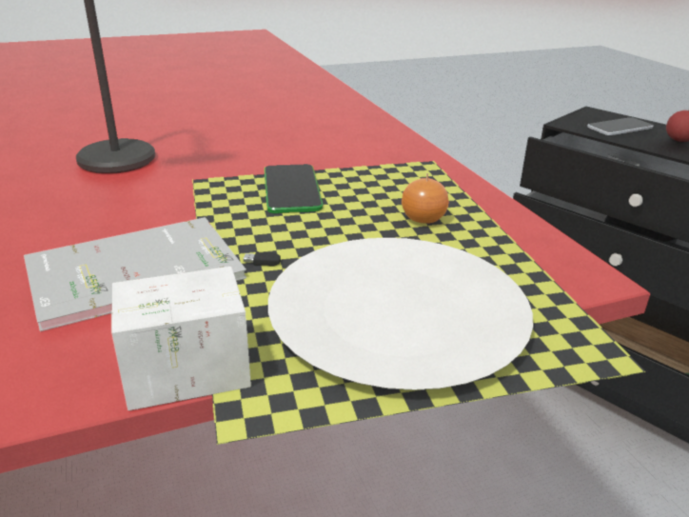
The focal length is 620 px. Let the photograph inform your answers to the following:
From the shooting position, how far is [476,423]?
1.69 m

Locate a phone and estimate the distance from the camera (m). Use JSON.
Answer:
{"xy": [291, 188], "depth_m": 0.870}

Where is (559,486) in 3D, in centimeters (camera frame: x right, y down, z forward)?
(52.2, 55.3, 151.5)

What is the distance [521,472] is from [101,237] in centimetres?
121.8

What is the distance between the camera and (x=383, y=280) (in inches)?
26.56

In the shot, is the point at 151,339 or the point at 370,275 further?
the point at 370,275

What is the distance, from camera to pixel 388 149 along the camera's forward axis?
1042 millimetres

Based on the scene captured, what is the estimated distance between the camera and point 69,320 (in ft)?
1.98

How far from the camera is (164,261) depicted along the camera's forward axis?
0.69 metres

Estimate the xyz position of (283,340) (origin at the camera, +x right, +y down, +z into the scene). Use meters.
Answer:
(-0.056, 0.074, 0.563)

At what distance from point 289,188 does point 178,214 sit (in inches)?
6.20

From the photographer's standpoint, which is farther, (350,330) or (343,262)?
(343,262)

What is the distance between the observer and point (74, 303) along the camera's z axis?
0.61 metres

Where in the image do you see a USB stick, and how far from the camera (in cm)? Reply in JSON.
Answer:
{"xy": [263, 258], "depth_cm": 69.9}

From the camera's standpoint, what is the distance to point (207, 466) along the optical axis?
1.55 meters

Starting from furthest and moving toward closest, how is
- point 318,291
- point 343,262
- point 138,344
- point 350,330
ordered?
point 343,262 > point 318,291 > point 350,330 > point 138,344

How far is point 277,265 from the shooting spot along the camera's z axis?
2.307 feet

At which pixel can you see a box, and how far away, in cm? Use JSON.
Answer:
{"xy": [180, 336], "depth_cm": 48.3}

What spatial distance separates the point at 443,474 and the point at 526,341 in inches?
42.32

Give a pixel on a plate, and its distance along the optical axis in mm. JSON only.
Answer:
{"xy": [400, 313], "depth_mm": 621}

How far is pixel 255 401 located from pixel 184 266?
22.1 cm
